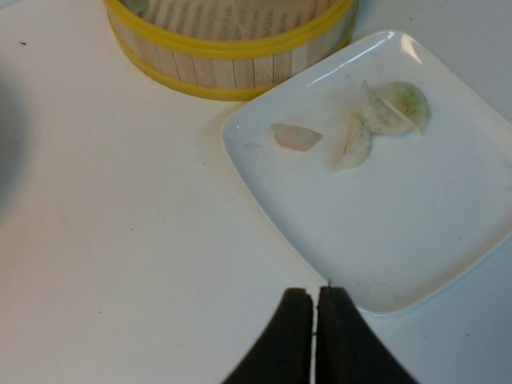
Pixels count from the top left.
Q: Two boxes are each made to snugly fit one item, the white dumpling at <385, 121> or the plate at <392, 224>. Which box is made for the plate at <392, 224>, the smaller box or the bigger box?
1: the smaller box
2: the bigger box
A: 2
Q: If you rescaled a life-size picture of the plate at <392, 224> to the real size of the white dumpling at <385, 121>, would it get bigger?
1: yes
2: no
A: 2
Q: Someone faces the lens and wants the pale pleated crescent dumpling at <296, 138>. Starting from the white dumpling at <385, 121>, which way should they reach, their right or left?
1: left
2: right
A: 2
Q: Compared with the right side of the image, does the left side show more or less of the plate at <392, 224>?
1: more
2: less
A: 2
